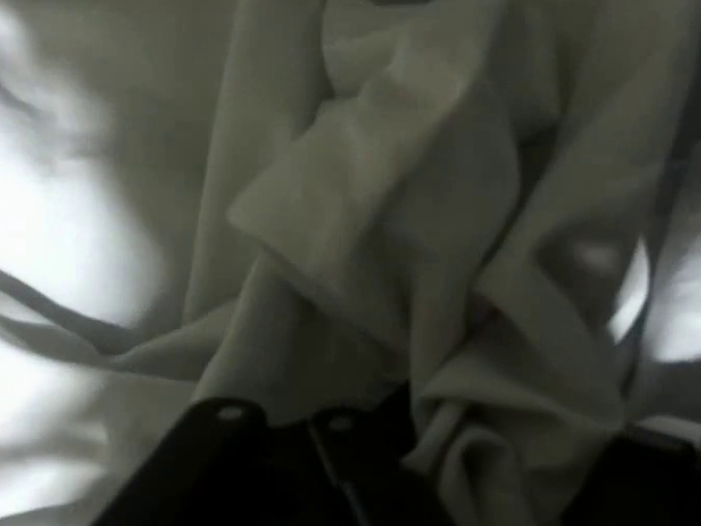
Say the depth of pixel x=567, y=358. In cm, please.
12.5
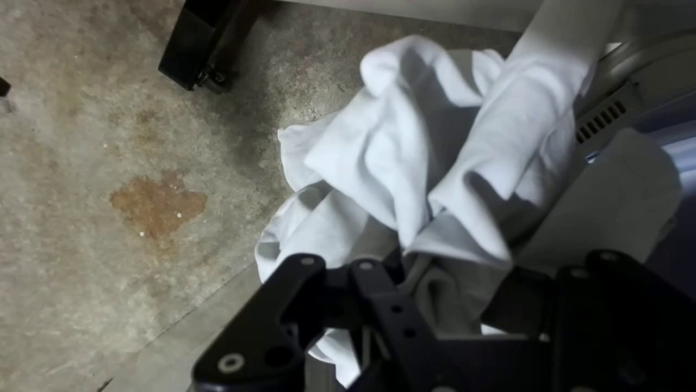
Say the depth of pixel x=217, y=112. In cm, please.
90.8
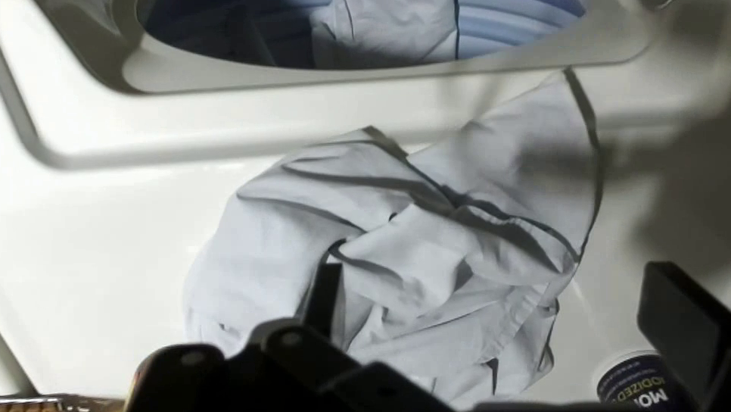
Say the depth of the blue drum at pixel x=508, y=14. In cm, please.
83.1
